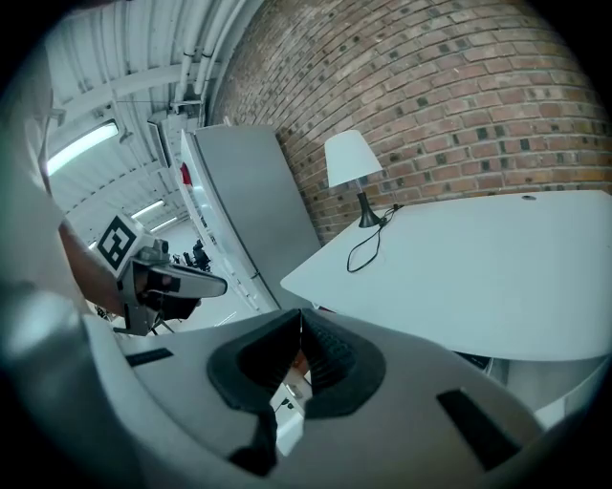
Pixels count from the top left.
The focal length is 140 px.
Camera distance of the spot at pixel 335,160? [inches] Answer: 18.3
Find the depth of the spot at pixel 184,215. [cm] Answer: 437.4
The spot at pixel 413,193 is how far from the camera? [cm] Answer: 52.9
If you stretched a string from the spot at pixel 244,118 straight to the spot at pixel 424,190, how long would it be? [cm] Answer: 148.3
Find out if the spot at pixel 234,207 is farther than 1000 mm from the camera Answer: no
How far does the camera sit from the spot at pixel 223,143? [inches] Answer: 24.5
